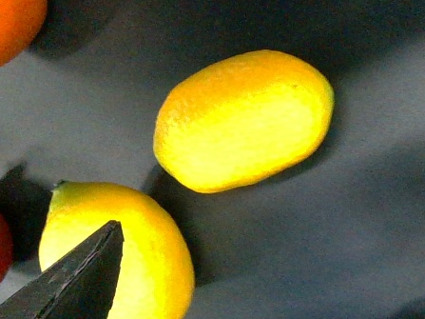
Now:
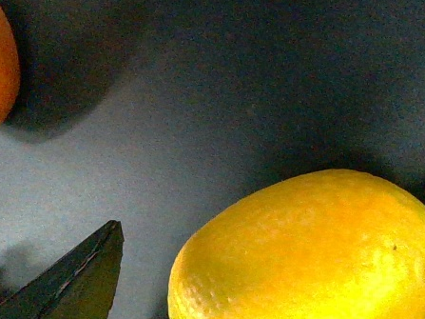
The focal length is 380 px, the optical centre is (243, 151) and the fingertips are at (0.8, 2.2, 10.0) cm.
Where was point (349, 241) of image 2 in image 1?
[268, 78]
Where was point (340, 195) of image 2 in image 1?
[268, 56]
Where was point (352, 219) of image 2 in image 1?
[272, 68]
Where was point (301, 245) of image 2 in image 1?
[240, 79]
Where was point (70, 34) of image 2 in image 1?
out of view
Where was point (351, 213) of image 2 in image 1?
[272, 65]
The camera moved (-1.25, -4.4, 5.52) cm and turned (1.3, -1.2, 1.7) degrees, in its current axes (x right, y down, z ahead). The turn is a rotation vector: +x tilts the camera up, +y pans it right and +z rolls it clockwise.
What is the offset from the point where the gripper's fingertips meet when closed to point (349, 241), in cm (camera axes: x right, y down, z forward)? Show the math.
Match in image 1: (268, 78)
Lens distortion: small
Without the rotation = (268, 78) rotated by (-1.3, 1.2, -1.7) degrees = (274, 86)
Disparity in y = 86 - 241 = -155 px
Pixels from centre = 86 - 151 = -65 px
Depth = (focal length · move down - pixels from centre · move ahead) / disparity = (380 · (-4.4) - (-65) · 5.52) / (-155) = (-1672 - (-358.8)) / (-155) = -1313.2 / (-155) = 8.5 cm
Right of the camera = (x - centre x) · depth / focal length = (349 - 243) · 8.5 / 380 = 2.4 cm
Down from the camera = (y - centre y) · depth / focal length = (241 - 151) · 8.5 / 380 = 2.0 cm
From the fingertips = (right, down, depth) - fingertips = (2.4, 2.0, 8.5) - (0.8, 2.2, 10.0) = (1.6, -0.2, -1.5) cm
Between the fingers? maybe
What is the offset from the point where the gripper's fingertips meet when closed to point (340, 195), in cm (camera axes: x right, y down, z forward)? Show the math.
Match in image 1: (268, 56)
Lens distortion: small
Without the rotation = (268, 56) rotated by (-1.3, 1.2, -1.7) degrees = (273, 64)
Disparity in y = 64 - 195 = -131 px
Pixels from centre = 64 - 151 = -87 px
Depth = (focal length · move down - pixels from centre · move ahead) / disparity = (380 · (-4.4) - (-87) · 5.52) / (-131) = (-1672 - (-480.24)) / (-131) = -1191.76 / (-131) = 9.1 cm
Right of the camera = (x - centre x) · depth / focal length = (340 - 243) · 9.1 / 380 = 2.3 cm
Down from the camera = (y - centre y) · depth / focal length = (195 - 151) · 9.1 / 380 = 1.1 cm
From the fingertips = (right, down, depth) - fingertips = (2.3, 1.1, 9.1) - (0.8, 2.2, 10.0) = (1.5, -1.1, -0.9) cm
Between the fingers? maybe
